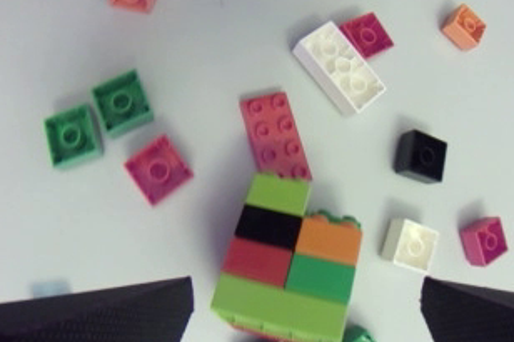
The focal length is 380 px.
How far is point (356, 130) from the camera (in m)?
0.275
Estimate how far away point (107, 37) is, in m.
0.221
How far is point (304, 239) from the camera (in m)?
0.187
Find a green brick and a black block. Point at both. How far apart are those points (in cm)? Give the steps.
Green brick: at (72, 139), depth ≈ 19.9 cm
Black block: at (269, 227), depth ≈ 19.0 cm
Gap across the image ≈ 13.6 cm
Depth gap = 19.9 - 19.0 = 0.9 cm
Straight-line distance = √(gap across the image² + depth gap²) = √(13.6² + 0.9²) = 13.6 cm
